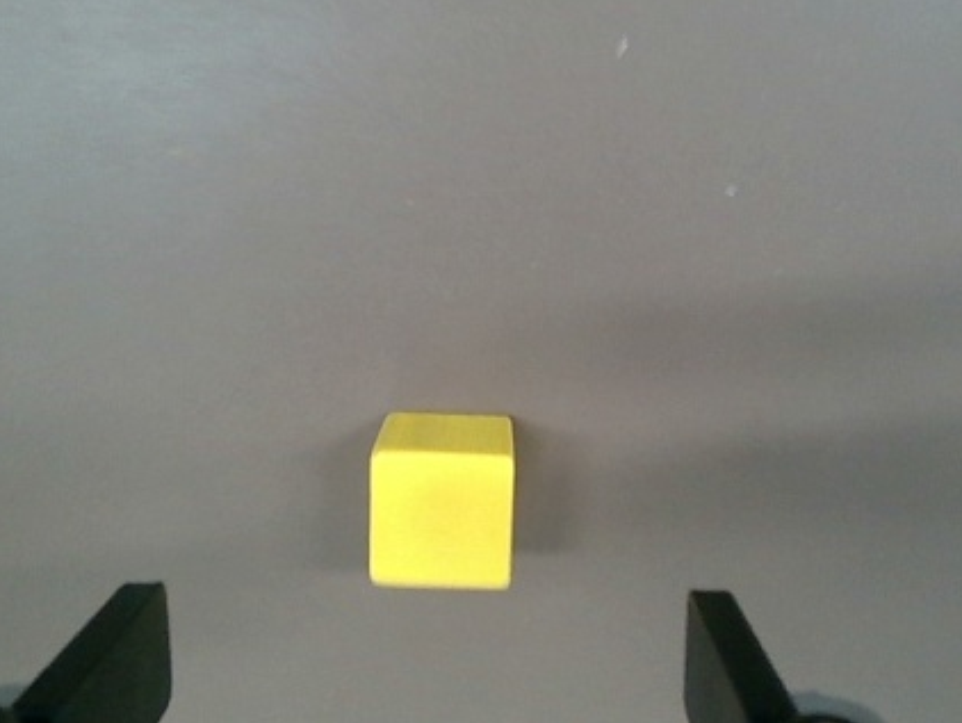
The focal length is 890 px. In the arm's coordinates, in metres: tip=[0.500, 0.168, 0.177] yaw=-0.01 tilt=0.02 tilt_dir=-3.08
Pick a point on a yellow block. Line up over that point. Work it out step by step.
Yellow block: pixel (438, 464)
Going straight down, the gripper lands at: (470, 390)
Offset right in the image ≈ -0.009 m
Offset up in the image ≈ -0.014 m
Image right, in the arm's axes = (cos(yaw), sin(yaw)) = (cos(-0.01), sin(-0.01)) = (1.000, -0.010)
Image up, in the arm's axes = (-sin(yaw), cos(yaw)) = (0.010, 1.000)
Move = offset right × image right + offset up × image up = -0.009 × (1.000, -0.010) + (-0.014) × (0.010, 1.000) = (-0.009, -0.014) m
New position = tip + move = (0.500, 0.168) + (-0.009, -0.014) = (0.491, 0.154) m
Length of the move = √((-0.009)² + (-0.014)²) = 0.017 m
Lined up already (within 0.02 m)? 0.017 < 0.02, so yes
